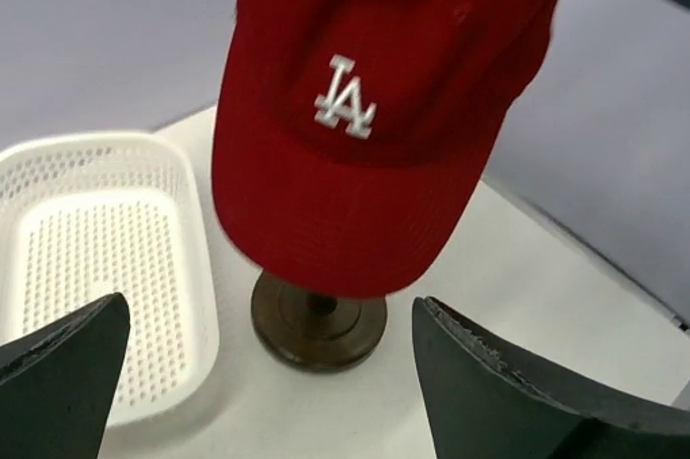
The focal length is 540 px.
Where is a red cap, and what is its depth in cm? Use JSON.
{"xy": [391, 37], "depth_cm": 26.0}
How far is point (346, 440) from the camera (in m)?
0.533
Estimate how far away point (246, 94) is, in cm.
30.3
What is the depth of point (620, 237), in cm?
72.0
